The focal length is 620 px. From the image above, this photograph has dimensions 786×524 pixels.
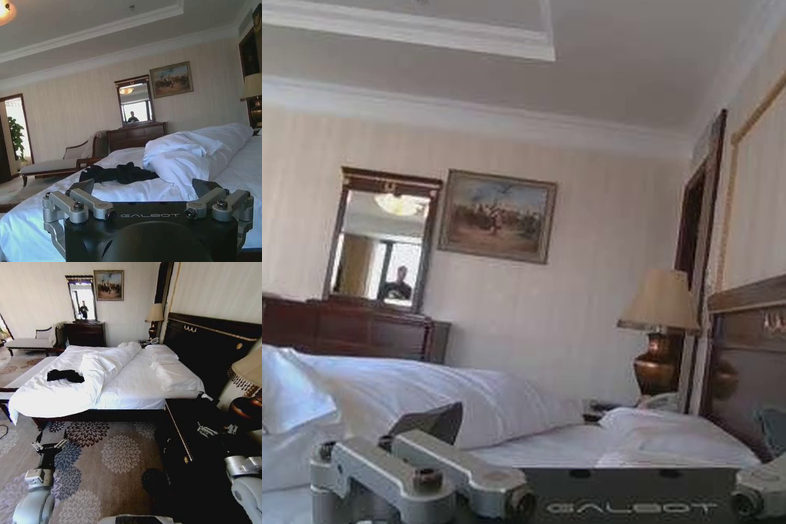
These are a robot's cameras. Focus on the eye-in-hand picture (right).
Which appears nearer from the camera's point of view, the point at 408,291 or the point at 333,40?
the point at 333,40

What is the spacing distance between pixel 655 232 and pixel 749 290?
2.39 metres

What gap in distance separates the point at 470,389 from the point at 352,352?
245.5 centimetres

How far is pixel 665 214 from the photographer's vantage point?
442.9cm

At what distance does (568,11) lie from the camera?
120.50 inches

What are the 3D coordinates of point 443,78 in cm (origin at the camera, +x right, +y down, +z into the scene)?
(-52.8, -123.2, 420.4)

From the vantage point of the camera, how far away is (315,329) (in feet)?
13.36

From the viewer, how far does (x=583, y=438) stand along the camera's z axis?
2094mm

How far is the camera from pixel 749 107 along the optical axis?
275.6 cm

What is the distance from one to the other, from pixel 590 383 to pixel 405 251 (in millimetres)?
1623

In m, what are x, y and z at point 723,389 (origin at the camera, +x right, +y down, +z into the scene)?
(0.762, 0.486, 2.284)

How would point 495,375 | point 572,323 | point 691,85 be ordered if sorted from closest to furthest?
point 495,375 < point 691,85 < point 572,323

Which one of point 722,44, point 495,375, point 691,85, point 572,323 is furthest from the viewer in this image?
point 572,323

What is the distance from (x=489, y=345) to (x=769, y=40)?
2753mm

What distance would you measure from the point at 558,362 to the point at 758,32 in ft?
8.36

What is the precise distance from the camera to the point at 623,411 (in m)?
2.29

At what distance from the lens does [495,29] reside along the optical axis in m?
3.61

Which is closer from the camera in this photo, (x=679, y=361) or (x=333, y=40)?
(x=679, y=361)

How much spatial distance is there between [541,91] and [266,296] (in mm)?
2242

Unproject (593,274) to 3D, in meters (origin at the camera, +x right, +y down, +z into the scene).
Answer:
(0.504, 0.090, 4.428)

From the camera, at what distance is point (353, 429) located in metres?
1.34

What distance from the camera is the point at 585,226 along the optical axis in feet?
14.68
